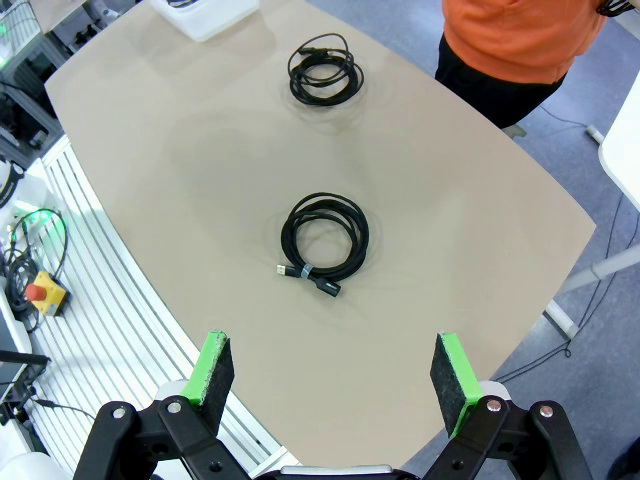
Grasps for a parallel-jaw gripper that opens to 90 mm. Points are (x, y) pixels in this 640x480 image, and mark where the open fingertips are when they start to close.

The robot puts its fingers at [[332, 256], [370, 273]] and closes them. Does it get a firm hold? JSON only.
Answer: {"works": true}

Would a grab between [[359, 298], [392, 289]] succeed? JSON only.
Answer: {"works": false, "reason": "misses"}

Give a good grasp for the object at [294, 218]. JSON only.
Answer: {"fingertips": [[342, 238], [374, 229]]}

